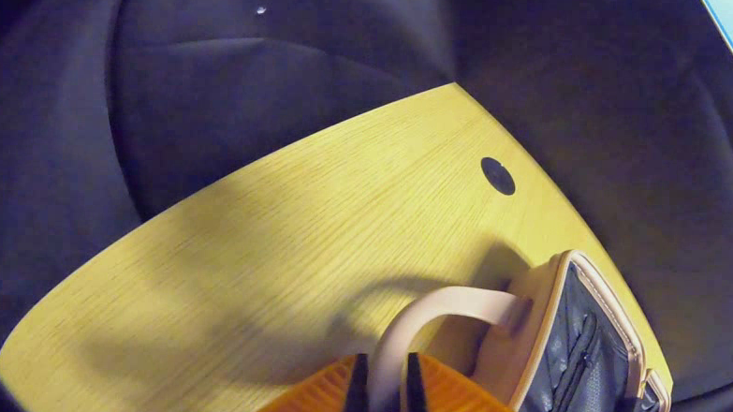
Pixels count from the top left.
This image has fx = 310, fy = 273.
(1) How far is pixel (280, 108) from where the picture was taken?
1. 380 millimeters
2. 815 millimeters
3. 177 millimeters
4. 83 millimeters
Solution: 1
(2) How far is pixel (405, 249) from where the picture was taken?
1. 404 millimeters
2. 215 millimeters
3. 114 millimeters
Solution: 2
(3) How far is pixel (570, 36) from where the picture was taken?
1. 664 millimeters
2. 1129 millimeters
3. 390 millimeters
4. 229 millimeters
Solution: 4
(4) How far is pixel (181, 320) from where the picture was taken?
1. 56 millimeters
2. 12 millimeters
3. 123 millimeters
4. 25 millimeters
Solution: 3
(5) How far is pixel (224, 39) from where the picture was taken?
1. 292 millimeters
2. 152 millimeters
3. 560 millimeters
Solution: 1
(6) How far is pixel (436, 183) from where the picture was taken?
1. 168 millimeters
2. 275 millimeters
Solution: 2
